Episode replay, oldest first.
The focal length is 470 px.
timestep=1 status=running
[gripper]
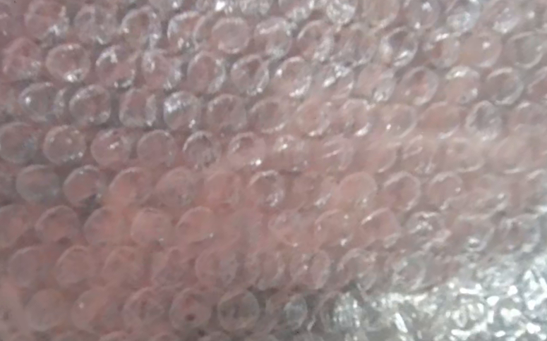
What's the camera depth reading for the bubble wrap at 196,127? About 11.9cm.
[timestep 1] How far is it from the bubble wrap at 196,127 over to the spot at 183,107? About 0.5cm.
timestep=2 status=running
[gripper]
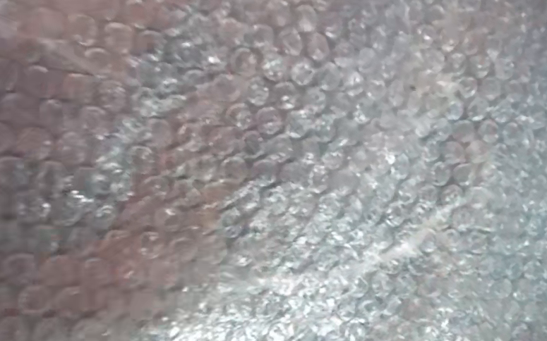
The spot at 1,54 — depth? About 15.5cm.
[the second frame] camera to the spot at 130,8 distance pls About 17.2cm.
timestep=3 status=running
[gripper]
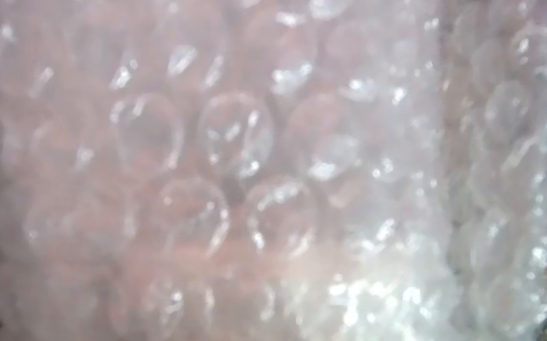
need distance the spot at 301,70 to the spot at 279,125 About 0.7cm.
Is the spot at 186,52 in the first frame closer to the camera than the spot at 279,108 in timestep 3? No.
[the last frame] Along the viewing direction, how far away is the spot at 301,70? About 6.5cm.
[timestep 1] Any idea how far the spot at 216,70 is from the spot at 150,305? About 5.7cm.
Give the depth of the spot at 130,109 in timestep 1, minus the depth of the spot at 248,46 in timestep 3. 5.3cm.
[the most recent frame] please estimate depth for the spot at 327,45 About 6.7cm.
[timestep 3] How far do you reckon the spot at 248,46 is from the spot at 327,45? About 1.1cm.
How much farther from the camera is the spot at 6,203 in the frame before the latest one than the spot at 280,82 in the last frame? 8.3cm.
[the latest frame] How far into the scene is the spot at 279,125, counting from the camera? About 6.4cm.
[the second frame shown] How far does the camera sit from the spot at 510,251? About 21.3cm.
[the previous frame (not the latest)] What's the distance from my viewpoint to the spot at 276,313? About 17.0cm.
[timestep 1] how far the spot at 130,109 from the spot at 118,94 About 0.4cm.
